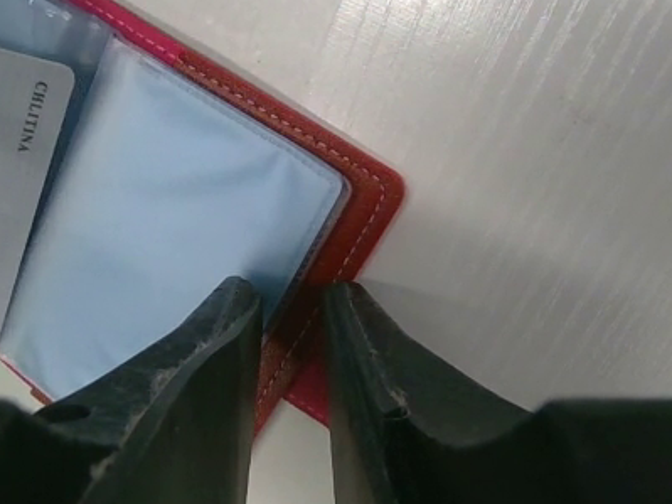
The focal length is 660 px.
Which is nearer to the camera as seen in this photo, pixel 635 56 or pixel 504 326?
pixel 635 56

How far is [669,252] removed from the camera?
0.13m

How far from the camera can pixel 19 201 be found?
0.502 ft

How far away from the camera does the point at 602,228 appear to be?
135 mm

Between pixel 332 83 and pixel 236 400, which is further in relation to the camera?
pixel 332 83

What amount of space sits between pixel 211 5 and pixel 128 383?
90mm

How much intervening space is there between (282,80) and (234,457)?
0.262 feet

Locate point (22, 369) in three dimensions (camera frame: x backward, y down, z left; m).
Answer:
(-0.177, 0.032, 0.086)

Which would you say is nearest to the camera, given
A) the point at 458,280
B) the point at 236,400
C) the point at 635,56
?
the point at 236,400

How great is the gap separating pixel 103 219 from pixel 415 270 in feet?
0.25

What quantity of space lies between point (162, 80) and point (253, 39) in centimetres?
2.2

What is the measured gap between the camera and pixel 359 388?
85 mm

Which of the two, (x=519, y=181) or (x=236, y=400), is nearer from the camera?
(x=236, y=400)

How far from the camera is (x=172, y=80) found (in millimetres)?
142

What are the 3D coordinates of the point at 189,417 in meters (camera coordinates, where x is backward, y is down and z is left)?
(-0.073, 0.018, 0.016)

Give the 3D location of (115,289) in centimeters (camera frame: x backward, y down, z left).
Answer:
(-16.0, 0.9, 5.5)

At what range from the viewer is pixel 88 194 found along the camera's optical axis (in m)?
0.15

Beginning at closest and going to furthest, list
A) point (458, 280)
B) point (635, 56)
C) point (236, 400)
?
point (236, 400) → point (635, 56) → point (458, 280)

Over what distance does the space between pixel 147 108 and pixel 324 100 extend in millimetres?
41

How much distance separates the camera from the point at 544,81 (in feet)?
0.42

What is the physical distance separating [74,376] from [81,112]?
0.07 metres

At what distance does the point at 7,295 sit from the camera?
6.62 inches

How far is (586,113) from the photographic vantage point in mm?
128
